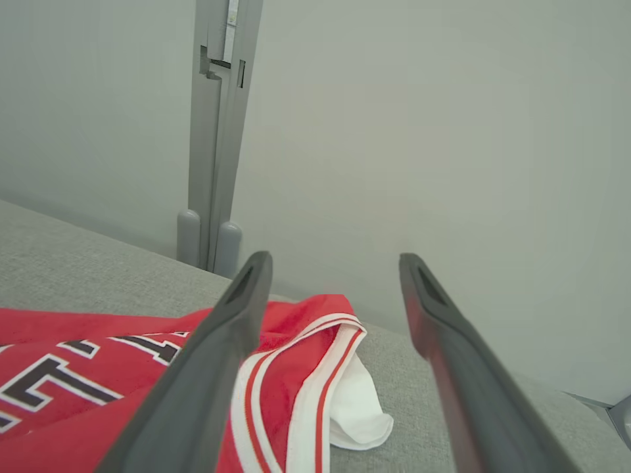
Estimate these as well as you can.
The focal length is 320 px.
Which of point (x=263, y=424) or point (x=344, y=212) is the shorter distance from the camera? point (x=263, y=424)
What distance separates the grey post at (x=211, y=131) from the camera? 19.5 inches
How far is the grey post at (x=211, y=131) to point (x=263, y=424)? 17.1 inches
